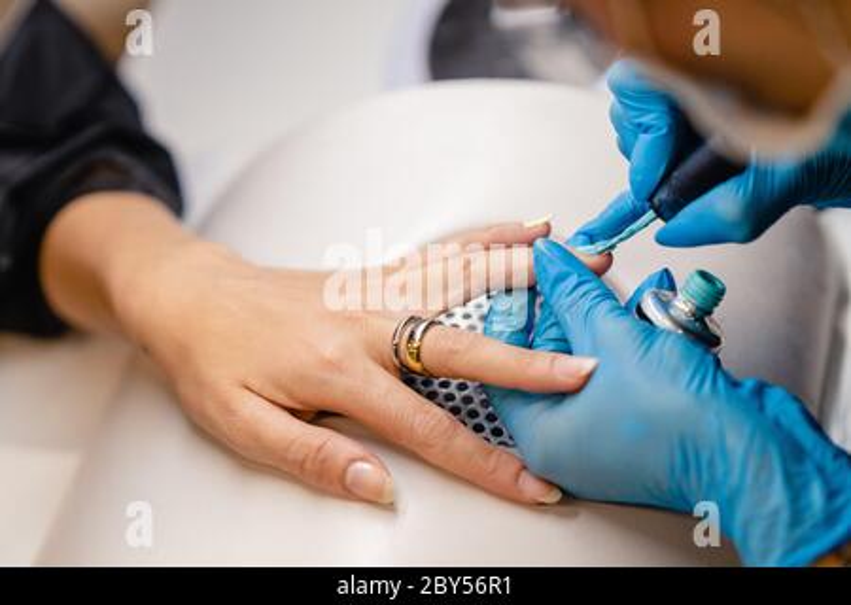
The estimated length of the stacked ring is 0.021 meters.
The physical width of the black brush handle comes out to 0.013 meters.
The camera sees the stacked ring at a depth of 0.567 meters.
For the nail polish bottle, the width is 0.026 meters.
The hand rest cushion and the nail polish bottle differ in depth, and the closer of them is the nail polish bottle.
